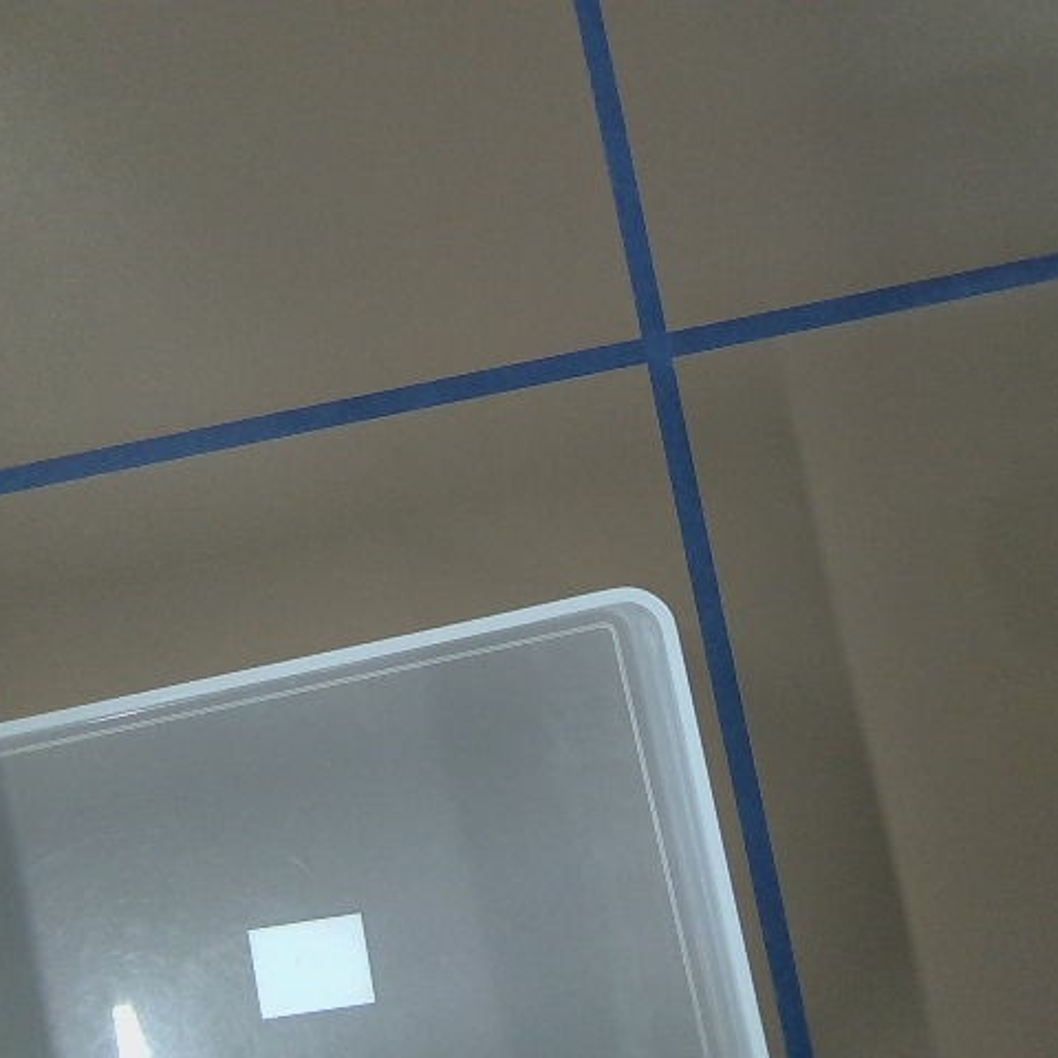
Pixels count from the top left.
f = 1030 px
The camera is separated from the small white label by 39.9 cm.
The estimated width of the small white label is 4.4 cm.
